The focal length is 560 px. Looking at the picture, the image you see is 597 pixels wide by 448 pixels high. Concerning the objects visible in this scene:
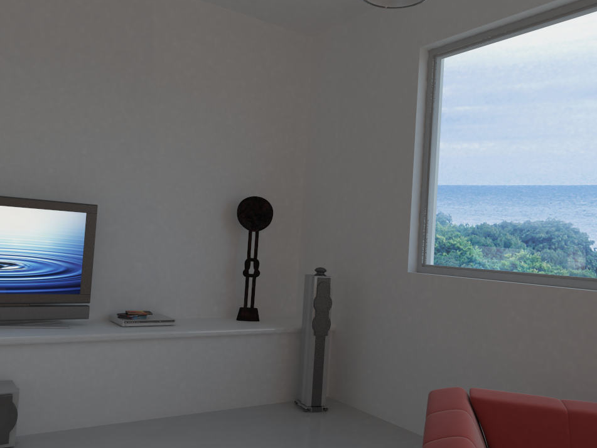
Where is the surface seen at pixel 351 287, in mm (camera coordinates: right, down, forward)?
(466, 558, 4927)

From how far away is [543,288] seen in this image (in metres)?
3.44

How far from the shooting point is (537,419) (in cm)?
235

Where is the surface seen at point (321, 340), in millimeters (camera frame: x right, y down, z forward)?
(187, 964, 4612)

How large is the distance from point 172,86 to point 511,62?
9.05ft

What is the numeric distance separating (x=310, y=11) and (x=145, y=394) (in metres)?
3.57

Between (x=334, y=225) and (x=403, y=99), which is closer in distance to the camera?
(x=403, y=99)

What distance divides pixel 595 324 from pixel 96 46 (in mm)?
4091

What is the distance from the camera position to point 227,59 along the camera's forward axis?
515cm

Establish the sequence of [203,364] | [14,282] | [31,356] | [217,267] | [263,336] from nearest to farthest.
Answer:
[31,356] < [14,282] < [203,364] < [263,336] < [217,267]

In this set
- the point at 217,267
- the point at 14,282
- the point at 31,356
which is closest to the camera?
the point at 31,356

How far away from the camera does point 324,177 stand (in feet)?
17.6

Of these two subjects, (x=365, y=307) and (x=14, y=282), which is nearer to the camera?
(x=14, y=282)

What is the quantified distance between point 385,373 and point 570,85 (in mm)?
2517

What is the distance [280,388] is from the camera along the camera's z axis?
478 centimetres

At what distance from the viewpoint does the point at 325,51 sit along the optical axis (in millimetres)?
5516

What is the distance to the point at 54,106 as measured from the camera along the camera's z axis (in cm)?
430

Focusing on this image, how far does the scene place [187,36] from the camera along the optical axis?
16.2 feet

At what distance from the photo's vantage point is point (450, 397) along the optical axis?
2487mm

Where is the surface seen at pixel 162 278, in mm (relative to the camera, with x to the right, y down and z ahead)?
(-1176, 469, 4801)

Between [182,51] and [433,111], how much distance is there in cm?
223

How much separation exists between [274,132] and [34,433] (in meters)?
3.26
